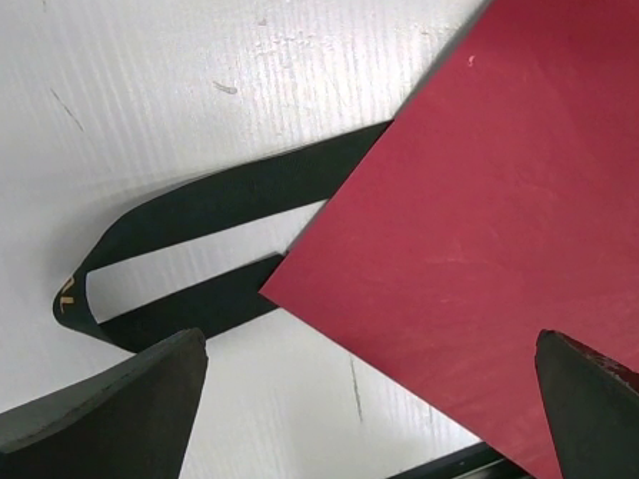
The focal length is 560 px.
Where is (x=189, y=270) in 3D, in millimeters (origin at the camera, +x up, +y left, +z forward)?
(-14, 54, 241)

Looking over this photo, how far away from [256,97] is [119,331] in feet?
0.359

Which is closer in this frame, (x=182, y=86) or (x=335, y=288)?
(x=182, y=86)

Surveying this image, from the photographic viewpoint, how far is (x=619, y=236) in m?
0.305

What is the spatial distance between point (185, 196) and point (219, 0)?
74 mm

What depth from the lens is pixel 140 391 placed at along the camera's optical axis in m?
0.112

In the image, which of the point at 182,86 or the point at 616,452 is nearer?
the point at 616,452

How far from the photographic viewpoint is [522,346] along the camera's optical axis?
306 millimetres

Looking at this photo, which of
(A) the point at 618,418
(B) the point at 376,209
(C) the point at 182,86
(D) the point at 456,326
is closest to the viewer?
(A) the point at 618,418

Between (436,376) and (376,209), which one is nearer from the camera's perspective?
(376,209)

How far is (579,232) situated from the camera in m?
0.296

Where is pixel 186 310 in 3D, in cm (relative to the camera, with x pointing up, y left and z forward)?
(-3.1, 5.6, 24.3)

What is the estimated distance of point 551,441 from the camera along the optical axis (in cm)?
33.1

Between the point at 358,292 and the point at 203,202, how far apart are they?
0.275 feet

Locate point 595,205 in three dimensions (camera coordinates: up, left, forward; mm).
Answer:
(19, -151, 294)

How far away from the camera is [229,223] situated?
0.238m

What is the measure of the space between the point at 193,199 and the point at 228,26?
0.067 meters

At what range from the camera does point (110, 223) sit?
22.9cm

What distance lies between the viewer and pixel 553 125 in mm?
275

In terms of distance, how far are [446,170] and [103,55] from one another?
15.0 cm

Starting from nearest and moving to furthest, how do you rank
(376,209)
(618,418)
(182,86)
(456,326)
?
1. (618,418)
2. (182,86)
3. (376,209)
4. (456,326)

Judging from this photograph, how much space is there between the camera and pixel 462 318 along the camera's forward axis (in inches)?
11.38

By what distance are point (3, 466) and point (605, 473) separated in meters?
0.097
